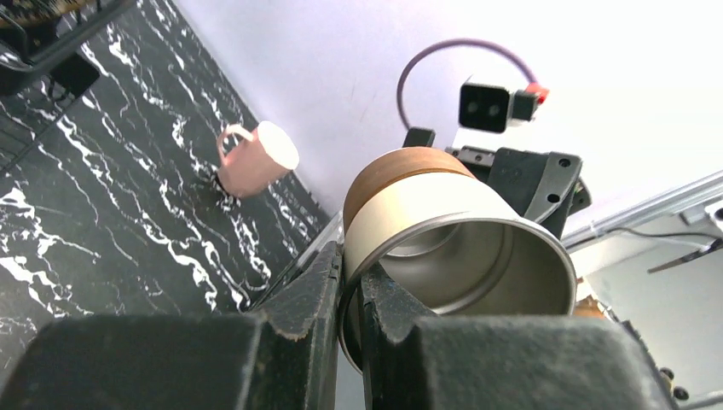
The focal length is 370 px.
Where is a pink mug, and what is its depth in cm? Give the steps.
Position in the image: (262, 158)
Edge pixels: (221, 163), (297, 154)
Size in pixels = sqrt((297 - 221)^2 + (163 - 154)^2) = 77 px
True size: about 11.7 cm
Depth = focal length * true size / size in pixels = 370 * 11.7 / 77 = 56.2 cm
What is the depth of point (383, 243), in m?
0.114
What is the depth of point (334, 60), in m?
0.752
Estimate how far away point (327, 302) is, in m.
0.088
